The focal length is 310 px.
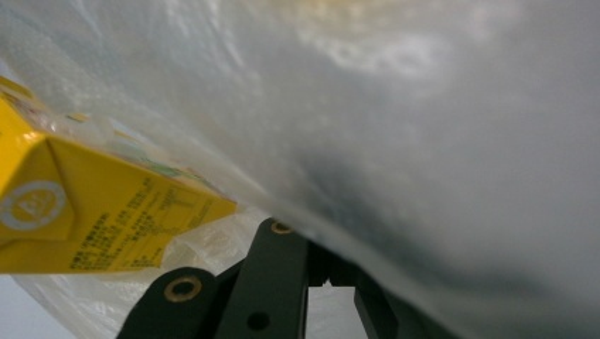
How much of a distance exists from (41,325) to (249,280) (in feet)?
0.724

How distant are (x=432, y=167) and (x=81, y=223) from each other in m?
0.111

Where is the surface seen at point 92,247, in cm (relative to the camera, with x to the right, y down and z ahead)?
(-6.9, 2.6, 10.2)

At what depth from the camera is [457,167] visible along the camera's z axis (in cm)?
9.4

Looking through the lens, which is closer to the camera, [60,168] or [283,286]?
[283,286]

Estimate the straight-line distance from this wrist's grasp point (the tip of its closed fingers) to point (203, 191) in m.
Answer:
0.046

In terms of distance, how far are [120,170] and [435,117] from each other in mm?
102

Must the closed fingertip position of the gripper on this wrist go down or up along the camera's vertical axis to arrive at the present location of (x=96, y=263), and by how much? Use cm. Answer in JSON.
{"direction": "down", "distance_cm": 2.6}

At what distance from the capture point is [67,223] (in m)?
0.090

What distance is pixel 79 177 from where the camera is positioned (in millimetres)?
87

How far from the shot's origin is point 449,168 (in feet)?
0.309

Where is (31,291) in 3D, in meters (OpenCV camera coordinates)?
(-0.174, 0.080, 0.199)

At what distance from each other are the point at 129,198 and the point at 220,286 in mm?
68

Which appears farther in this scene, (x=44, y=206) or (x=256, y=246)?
(x=44, y=206)

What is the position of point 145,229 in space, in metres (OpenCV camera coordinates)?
(-0.058, 0.023, 0.115)

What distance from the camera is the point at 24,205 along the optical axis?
3.08 inches

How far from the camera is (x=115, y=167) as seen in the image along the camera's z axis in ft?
0.310

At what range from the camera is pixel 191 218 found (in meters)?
0.116

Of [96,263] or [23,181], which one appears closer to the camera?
[23,181]

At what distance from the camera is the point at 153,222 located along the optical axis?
0.384 ft

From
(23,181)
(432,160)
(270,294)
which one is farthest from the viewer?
(432,160)

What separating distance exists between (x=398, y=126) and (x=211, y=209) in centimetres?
8.1

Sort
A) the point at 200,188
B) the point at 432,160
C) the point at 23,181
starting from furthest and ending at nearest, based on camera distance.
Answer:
the point at 200,188 → the point at 432,160 → the point at 23,181

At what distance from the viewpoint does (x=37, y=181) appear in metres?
0.078

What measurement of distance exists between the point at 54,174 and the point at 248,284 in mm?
67

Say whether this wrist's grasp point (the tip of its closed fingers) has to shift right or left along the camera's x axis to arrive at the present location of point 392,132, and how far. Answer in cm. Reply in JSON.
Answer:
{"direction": "right", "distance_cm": 2.3}

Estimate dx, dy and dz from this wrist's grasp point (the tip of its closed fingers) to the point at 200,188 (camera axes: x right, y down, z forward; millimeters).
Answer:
(-46, 1, 4)
